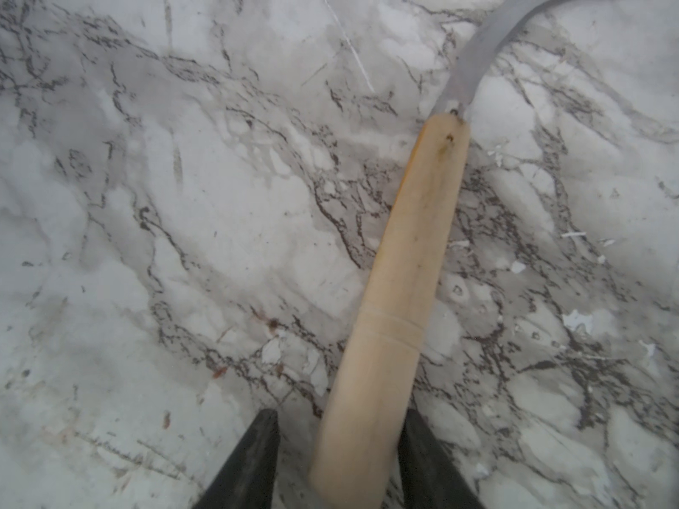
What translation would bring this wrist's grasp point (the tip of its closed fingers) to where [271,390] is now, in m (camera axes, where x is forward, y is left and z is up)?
(0.006, 0.022, 0.007)

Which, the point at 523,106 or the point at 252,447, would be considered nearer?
the point at 252,447

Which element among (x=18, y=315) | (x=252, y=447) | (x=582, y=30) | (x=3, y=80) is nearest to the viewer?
(x=252, y=447)

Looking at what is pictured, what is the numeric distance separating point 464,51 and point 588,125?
6.7 centimetres

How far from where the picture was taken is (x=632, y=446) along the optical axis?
4.12 inches

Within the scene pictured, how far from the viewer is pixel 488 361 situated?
0.356 ft

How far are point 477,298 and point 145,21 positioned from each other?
0.191m

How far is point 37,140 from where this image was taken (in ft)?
0.382

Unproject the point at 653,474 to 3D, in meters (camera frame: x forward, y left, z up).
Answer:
(0.103, -0.111, -0.073)

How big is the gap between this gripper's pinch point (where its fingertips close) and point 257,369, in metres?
0.031

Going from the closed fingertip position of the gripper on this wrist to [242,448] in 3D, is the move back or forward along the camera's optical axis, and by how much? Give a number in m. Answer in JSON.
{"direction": "back", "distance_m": 0.019}

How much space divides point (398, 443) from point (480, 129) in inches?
5.00

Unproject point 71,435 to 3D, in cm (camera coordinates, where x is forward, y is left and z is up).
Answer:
(9.2, 8.9, -5.6)

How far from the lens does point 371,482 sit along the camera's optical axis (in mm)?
79

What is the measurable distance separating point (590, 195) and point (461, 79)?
0.250 feet

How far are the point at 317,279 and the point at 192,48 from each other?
0.119 m

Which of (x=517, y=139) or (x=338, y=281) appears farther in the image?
(x=517, y=139)

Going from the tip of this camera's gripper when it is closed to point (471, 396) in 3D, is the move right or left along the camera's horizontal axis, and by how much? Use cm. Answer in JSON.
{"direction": "right", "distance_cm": 5.0}

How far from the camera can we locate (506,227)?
0.123 metres

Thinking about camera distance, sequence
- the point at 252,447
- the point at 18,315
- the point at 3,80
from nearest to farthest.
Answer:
the point at 252,447 < the point at 18,315 < the point at 3,80

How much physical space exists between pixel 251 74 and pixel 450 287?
126mm

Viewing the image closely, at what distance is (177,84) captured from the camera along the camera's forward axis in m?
0.128

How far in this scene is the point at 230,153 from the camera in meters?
0.122

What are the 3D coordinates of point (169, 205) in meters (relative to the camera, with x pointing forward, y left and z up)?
(0.114, 0.069, 0.018)

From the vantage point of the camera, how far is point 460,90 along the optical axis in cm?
13.9

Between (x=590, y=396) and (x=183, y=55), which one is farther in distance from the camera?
(x=183, y=55)

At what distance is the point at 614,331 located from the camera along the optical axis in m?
0.115
